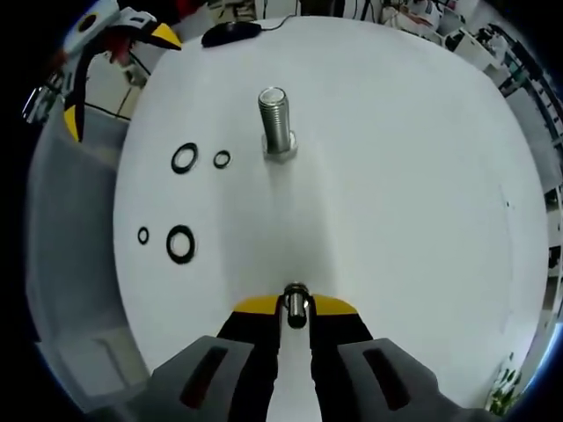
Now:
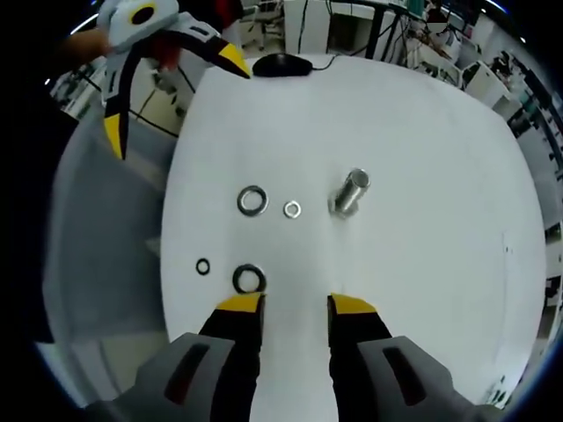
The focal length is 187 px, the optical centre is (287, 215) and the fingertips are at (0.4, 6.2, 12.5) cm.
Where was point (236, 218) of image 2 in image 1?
[170, 178]
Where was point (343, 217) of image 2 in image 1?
[280, 161]
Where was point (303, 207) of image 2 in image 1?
[235, 155]
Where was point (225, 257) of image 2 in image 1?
[162, 221]
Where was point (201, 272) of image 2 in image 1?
[141, 241]
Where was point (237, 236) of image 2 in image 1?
[172, 196]
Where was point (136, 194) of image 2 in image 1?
[99, 181]
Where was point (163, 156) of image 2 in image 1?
[117, 138]
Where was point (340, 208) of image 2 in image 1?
[276, 150]
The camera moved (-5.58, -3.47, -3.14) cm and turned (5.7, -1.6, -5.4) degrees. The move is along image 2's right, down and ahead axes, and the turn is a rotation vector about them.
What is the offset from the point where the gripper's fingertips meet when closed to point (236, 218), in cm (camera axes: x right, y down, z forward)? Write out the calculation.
Match in image 1: (170, 178)
Lens distortion: too large to triangulate
Estimated depth ≈ 19.9 cm
Right of the camera ≈ -5.6 cm
Down from the camera ≈ 0.4 cm
Offset = (right, down, depth) - fingertips = (-5.6, 0.4, 19.9) - (0.4, 6.2, 12.5) = (-6.0, -5.8, 7.4) cm
If I closed now, would that point be between the fingertips? no
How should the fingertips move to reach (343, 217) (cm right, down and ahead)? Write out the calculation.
Match in image 1: (280, 161)
Lens distortion: small
Without the rotation = (280, 161) rotated by (-5.7, 1.6, 5.4) degrees = (289, 180)
Disparity in x = 289 - 343 = -54 px
Pixels from centre = 289 - 287 = 2 px
Depth = (focal length · move right - pixels from centre · move ahead) / disparity = (187 · (-5.58) - 2 · (-3.14)) / (-54) = (-1043.46 - (-6.28)) / (-54) = -1037.18 / (-54) = 19.2 cm
Right of the camera ≈ 5.9 cm
Down from the camera ≈ 0.2 cm
Offset = (right, down, depth) - fingertips = (5.9, 0.2, 19.2) - (0.4, 6.2, 12.5) = (5.5, -6.0, 6.7) cm
If I closed now, would that point be between the fingertips? no
